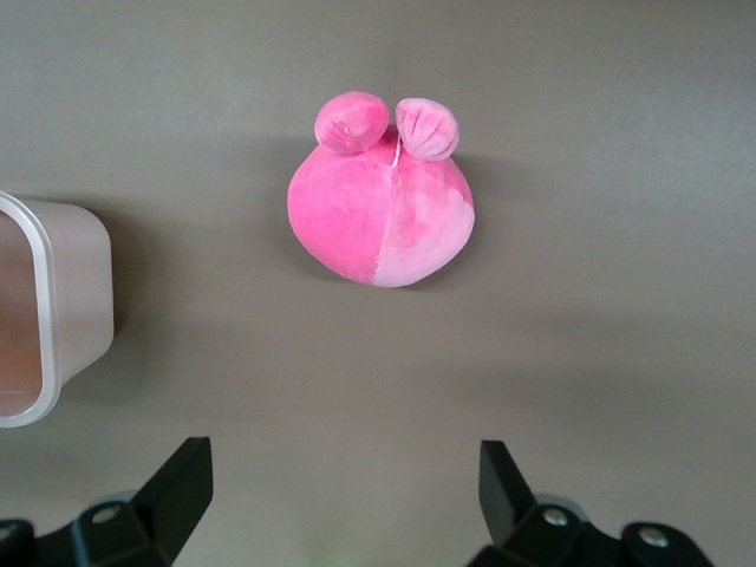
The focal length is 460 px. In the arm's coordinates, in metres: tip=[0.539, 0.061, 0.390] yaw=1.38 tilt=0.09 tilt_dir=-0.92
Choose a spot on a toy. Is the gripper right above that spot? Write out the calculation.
Toy: at (382, 212)
Spot straight below the gripper: (388, 275)
Offset right in the picture ≈ 0.000 m
Offset up in the picture ≈ 0.079 m
Picture right, in the arm's axes = (cos(yaw), sin(yaw)) = (cos(1.38), sin(1.38)) = (0.190, 0.982)
Picture up, in the arm's axes = (-sin(yaw), cos(yaw)) = (-0.982, 0.190)
Move = offset right · picture right + offset up · picture up = 0.000 · (0.190, 0.982) + 0.079 · (-0.982, 0.190) = (-0.078, 0.015) m
Goal = tip + move = (0.539, 0.061) + (-0.078, 0.015) = (0.461, 0.076) m
Distance to move = √((-0.078)² + 0.015²) = 0.079 m
Lined up (within 0.02 m)? 0.079 ≥ 0.02, so no
